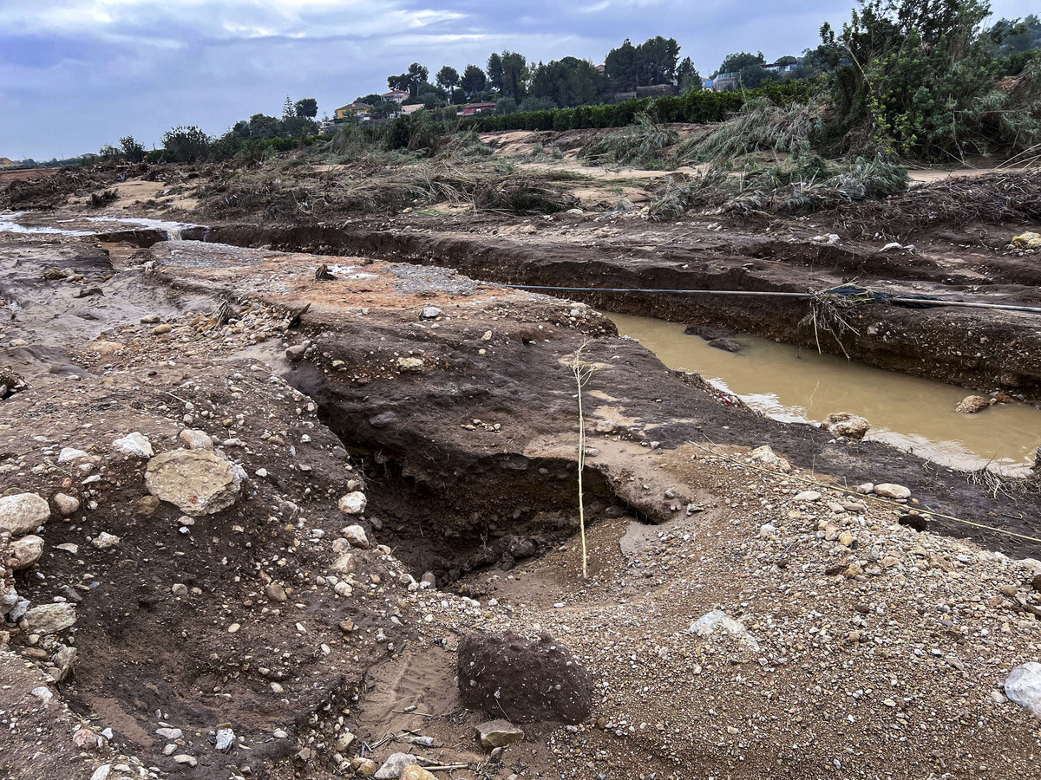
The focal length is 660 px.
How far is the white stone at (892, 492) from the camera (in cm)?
339.1
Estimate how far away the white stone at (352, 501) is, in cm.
342.2
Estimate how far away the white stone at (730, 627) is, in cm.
252.5
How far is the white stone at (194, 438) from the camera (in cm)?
302.9
